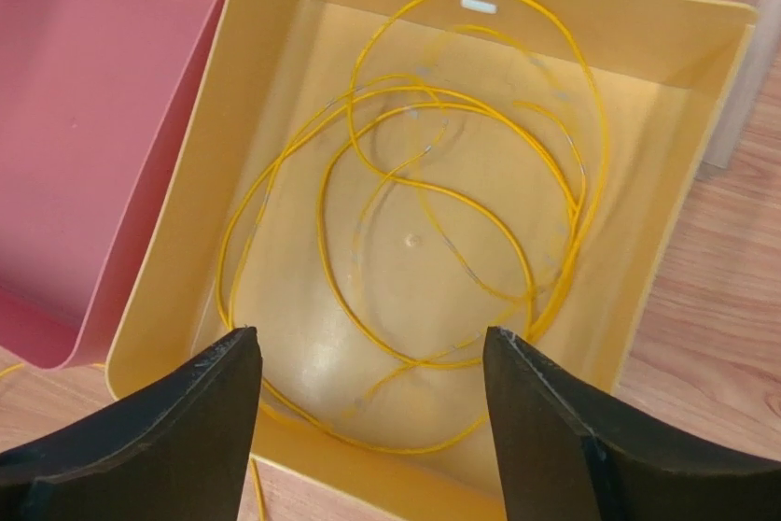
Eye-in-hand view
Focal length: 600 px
**Find: distance between gripper tips and the yellow bin at (202, 220). Answer in cm. Just the number.**
14.1

**Is the pink bin at (21, 123) to the gripper's left or to its right?**
left

**how far ahead of the gripper tips is the pink bin at (21, 123) along its axis
Answer in cm. Just the number.**
18.1

